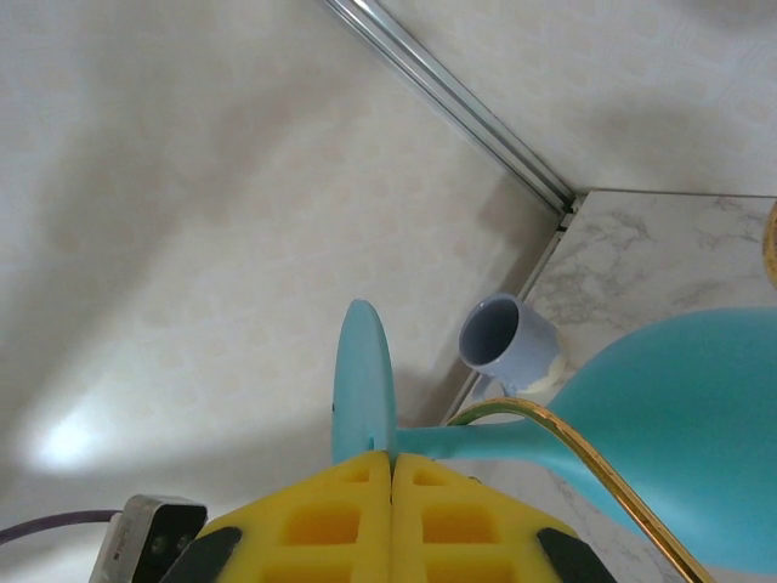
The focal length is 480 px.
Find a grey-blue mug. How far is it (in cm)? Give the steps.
Position in the image: (489, 339)
Edges: (462, 358), (556, 331)
Span in pixels = sqrt((556 - 462)^2 + (358 - 331)^2) = 98 px
Actual span ≈ 10.6 cm
Depth = focal length * actual span / span in pixels = 480 * 10.6 / 98 = 51.9 cm
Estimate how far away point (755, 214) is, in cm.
44.4
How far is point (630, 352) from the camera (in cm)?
13.8
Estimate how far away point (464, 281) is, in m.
0.691
